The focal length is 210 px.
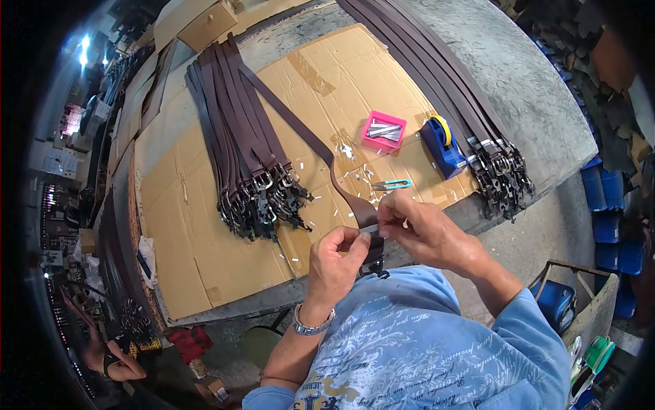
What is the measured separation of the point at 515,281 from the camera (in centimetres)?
24.4

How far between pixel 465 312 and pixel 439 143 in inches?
49.32

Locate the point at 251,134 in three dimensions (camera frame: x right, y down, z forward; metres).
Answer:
(-0.303, -0.245, 0.595)

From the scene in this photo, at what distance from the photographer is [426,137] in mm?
522

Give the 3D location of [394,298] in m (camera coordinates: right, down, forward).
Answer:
(0.083, 0.150, 0.334)

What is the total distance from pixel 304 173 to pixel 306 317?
0.414 meters

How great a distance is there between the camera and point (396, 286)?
14.95 inches

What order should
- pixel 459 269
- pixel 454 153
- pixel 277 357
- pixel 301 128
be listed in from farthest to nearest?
pixel 301 128, pixel 454 153, pixel 277 357, pixel 459 269

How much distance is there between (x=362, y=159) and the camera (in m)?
0.558

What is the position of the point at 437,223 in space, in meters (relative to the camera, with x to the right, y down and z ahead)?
(0.105, 0.014, 0.228)

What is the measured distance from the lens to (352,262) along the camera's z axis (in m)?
0.269

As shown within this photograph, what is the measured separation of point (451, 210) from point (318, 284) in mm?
424

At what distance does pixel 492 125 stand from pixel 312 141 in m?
0.560

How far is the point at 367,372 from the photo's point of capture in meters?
0.196

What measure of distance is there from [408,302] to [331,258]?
0.532ft

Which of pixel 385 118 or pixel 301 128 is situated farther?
pixel 301 128

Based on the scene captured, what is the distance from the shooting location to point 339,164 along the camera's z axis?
0.570 metres

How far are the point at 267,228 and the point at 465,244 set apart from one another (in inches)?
20.47

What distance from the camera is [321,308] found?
0.263 m

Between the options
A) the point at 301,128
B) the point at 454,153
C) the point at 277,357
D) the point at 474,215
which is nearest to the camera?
the point at 277,357

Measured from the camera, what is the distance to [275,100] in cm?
62.0

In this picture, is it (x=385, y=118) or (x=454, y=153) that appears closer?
(x=454, y=153)

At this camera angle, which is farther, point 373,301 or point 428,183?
point 428,183
